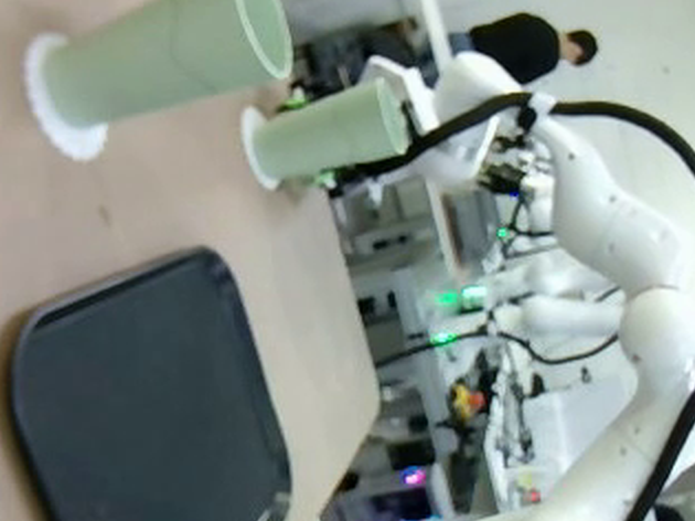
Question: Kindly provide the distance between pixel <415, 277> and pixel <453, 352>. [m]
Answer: 0.25

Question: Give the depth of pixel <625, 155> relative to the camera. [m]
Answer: 4.79

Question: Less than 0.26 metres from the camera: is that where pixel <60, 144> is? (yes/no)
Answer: no

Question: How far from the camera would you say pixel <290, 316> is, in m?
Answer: 0.89

